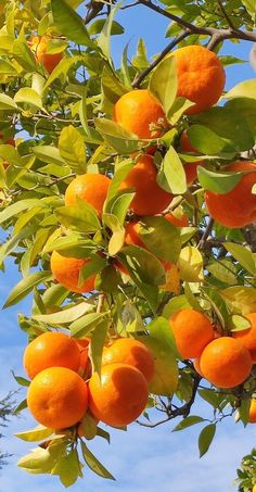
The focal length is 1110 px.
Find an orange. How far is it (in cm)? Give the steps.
Pixel: (199, 77)
Edge pixels: (192, 46), (206, 109)
Span in the image = sqrt((206 - 192)^2 + (109 - 46)^2) = 65 px
Actual span: about 7.1 cm
Depth = focal length * actual span / span in the image = 1110 * 7.1 / 65 = 121.2 cm
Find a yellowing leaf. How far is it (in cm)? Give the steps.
Pixel: (191, 265)
Edge pixels: (188, 246), (193, 281)
Span in the image = sqrt((193 - 188)^2 + (281 - 246)^2) = 35 px
Actual span: about 4.8 cm
Depth = focal length * actual span / span in the image = 1110 * 4.8 / 35 = 152.2 cm
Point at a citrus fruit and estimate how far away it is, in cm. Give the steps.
Pixel: (117, 394)
Edge pixels: (105, 423), (129, 365)
Span in the image = sqrt((129 - 105)^2 + (423 - 365)^2) = 63 px
Actual span: about 7.0 cm
Depth = focal length * actual span / span in the image = 1110 * 7.0 / 63 = 123.3 cm
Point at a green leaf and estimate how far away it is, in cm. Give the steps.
Pixel: (165, 83)
Edge pixels: (167, 57), (167, 116)
Span in the image = 116 - 57 = 59 px
Actual span: about 6.3 cm
Depth = focal length * actual span / span in the image = 1110 * 6.3 / 59 = 118.5 cm
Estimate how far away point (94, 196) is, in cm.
123.4
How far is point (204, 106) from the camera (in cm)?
122.1
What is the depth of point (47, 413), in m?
1.285
